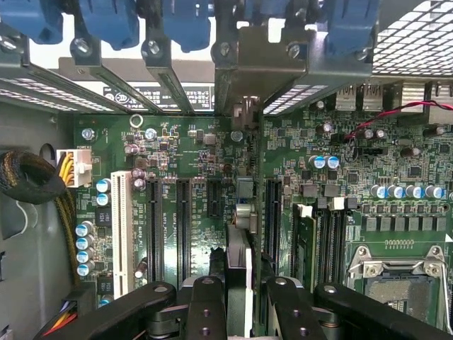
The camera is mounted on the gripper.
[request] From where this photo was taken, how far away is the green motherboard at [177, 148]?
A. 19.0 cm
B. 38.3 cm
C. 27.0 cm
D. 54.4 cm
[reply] A
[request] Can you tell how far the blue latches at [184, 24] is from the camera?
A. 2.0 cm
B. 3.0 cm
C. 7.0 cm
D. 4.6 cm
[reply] C
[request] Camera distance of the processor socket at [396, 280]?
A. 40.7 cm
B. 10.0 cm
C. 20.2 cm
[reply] C
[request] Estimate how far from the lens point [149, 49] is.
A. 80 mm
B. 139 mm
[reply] A
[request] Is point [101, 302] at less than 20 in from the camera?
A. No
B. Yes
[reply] B
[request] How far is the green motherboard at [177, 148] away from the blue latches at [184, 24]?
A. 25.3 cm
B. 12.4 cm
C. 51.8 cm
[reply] B
